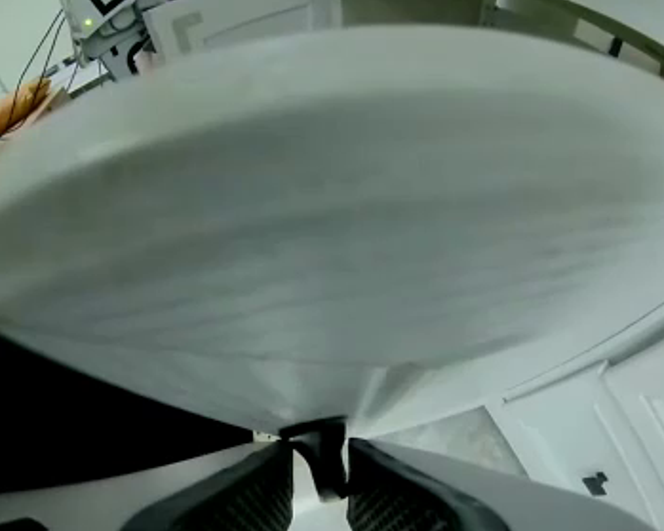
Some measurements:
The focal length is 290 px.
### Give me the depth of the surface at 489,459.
49.9 centimeters.

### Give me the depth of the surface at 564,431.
26.2 centimeters.

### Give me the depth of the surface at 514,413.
35.2 centimeters.

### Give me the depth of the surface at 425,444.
53.8 centimeters.

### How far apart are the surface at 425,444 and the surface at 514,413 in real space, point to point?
approx 26.1 centimeters

